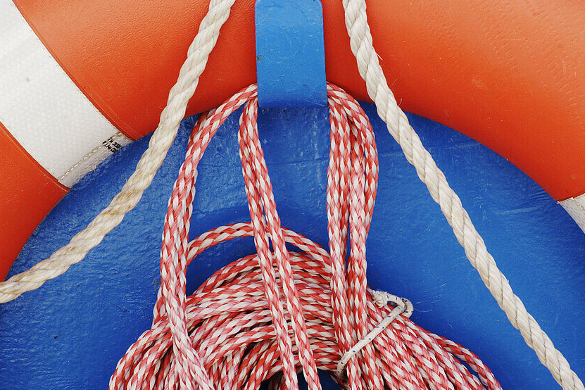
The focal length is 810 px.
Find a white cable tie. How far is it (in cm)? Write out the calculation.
Location: (381, 325)
Edge pixels: (336, 371), (400, 298)
Size in pixels = sqrt((400 - 336)^2 + (371 - 298)^2) = 97 px
True size: about 6.3 cm
Depth = focal length * true size / size in pixels = 810 * 6.3 / 97 = 52.6 cm
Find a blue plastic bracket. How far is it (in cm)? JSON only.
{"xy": [288, 49], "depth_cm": 47.9}
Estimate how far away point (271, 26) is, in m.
0.473
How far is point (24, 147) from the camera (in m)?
0.487
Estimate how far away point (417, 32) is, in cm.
47.9
